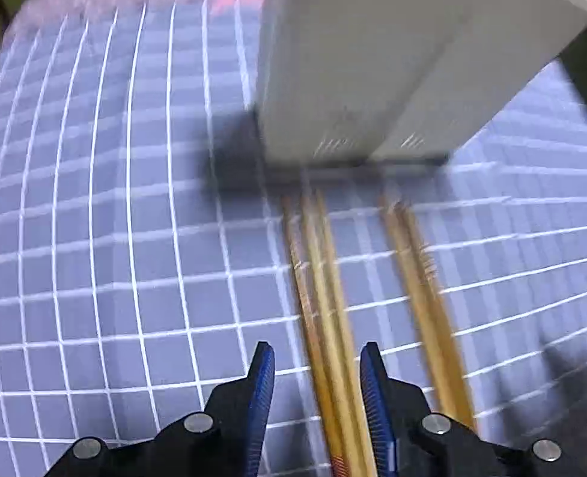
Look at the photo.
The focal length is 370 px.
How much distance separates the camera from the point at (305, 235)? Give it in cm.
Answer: 21.7
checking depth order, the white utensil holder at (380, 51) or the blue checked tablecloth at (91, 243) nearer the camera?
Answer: white utensil holder
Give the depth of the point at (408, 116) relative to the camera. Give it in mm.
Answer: 186
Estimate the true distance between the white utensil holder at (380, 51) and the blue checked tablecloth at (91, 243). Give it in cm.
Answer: 18.4
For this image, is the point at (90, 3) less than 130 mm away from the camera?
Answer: No
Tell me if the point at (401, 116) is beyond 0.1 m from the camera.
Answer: Yes
